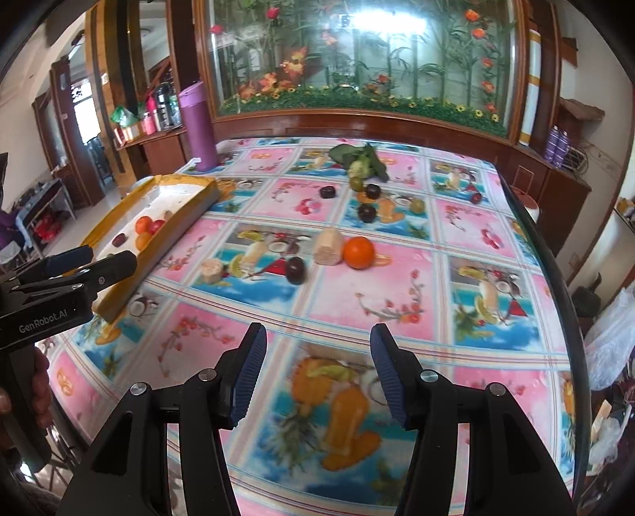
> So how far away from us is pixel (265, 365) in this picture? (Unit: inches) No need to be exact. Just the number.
8
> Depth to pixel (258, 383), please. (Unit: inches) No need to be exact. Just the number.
7
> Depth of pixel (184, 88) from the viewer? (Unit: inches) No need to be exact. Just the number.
45
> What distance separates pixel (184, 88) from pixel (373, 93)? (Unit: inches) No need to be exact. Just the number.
48
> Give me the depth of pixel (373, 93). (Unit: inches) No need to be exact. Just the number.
40
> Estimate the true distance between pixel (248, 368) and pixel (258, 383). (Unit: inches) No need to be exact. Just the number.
4
